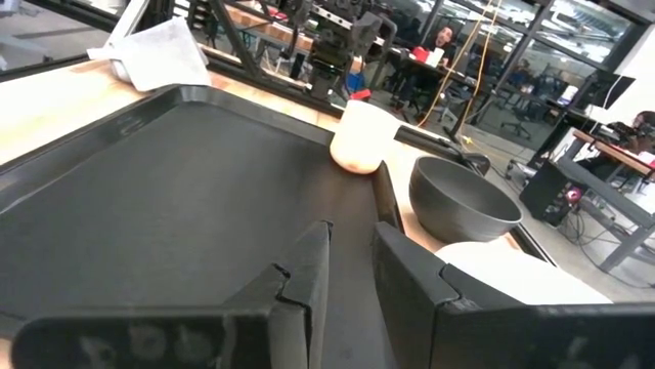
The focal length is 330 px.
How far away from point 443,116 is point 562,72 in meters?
1.625

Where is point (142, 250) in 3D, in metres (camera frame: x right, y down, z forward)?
(-0.140, 0.052, 0.259)

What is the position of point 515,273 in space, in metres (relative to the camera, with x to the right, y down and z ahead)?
(0.226, 0.105, 0.391)

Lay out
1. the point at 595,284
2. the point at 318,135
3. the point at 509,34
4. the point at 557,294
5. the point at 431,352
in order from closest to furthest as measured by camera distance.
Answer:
the point at 431,352 → the point at 557,294 → the point at 318,135 → the point at 595,284 → the point at 509,34

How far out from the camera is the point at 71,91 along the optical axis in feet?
1.350

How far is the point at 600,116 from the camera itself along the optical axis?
3.476 metres

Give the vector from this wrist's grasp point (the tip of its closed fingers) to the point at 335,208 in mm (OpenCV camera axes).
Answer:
(4, 12, 309)

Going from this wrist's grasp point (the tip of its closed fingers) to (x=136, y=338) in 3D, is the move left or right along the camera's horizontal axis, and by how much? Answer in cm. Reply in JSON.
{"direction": "left", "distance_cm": 3.1}

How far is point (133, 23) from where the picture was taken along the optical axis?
0.615 meters

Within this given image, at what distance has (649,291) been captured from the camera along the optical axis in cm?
282.0

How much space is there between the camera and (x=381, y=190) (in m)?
0.483

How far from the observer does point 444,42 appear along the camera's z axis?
13.459 feet

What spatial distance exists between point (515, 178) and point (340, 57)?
13.848 ft

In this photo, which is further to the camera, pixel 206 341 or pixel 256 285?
pixel 256 285

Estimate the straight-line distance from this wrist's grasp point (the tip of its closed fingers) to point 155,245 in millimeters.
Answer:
217

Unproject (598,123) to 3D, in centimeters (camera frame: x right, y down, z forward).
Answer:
(292.0, -63.7, 351.1)

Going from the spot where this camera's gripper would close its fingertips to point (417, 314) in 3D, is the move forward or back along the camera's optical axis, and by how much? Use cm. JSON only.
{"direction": "back", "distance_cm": 4.1}

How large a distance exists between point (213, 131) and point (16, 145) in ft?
0.697

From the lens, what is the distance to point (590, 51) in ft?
14.784

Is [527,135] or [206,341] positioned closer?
[206,341]

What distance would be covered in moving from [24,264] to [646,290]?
13.171 feet

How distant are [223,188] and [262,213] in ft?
0.178

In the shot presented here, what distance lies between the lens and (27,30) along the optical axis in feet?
8.925

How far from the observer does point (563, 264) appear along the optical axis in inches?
105.43

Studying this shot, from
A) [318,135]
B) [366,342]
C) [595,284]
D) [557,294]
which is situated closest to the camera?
[366,342]

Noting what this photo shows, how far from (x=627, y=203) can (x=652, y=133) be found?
0.850 metres

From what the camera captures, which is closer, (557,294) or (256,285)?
(256,285)
